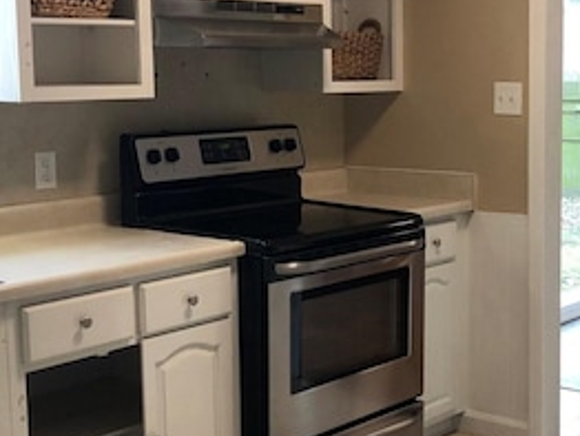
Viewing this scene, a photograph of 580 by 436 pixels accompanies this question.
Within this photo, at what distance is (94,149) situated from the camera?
3645mm

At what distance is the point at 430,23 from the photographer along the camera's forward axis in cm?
427

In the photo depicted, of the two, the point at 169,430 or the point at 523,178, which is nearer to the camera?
the point at 169,430

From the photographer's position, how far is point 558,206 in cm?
411

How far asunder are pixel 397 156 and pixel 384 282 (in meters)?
0.85

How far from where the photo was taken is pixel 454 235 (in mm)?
4153

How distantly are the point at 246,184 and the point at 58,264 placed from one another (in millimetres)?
1118

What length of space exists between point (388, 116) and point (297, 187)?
495 millimetres

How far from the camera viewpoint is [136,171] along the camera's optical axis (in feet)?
11.9

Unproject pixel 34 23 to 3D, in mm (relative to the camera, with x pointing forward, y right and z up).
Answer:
(3250, -699, 537)

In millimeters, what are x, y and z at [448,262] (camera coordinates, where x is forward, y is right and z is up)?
(4133, 582, -163)

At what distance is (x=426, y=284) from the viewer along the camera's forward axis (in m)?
4.03

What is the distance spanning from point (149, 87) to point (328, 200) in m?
1.11

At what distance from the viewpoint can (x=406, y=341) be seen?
12.5 ft

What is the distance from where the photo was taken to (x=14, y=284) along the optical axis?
2.75 metres

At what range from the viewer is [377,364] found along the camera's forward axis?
12.1 feet

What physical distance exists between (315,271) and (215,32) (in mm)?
793

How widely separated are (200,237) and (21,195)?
55cm

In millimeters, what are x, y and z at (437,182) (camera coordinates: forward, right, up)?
(4298, 562, 135)

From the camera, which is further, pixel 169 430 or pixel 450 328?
pixel 450 328

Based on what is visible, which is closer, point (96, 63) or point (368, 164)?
point (96, 63)
